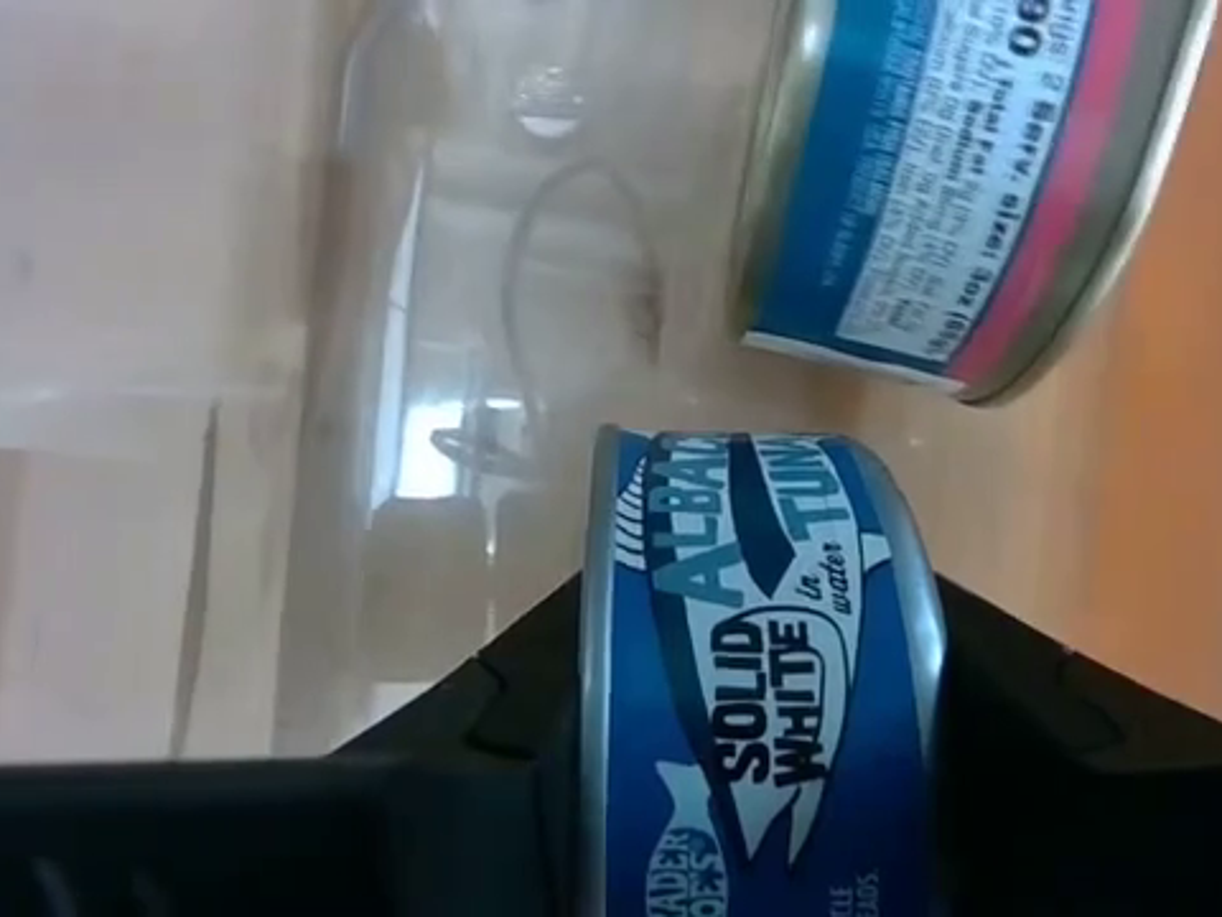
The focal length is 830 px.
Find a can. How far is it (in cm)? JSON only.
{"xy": [765, 638], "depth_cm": 7.4}
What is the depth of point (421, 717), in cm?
6.3
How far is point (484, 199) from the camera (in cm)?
16.9
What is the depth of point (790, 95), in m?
0.096
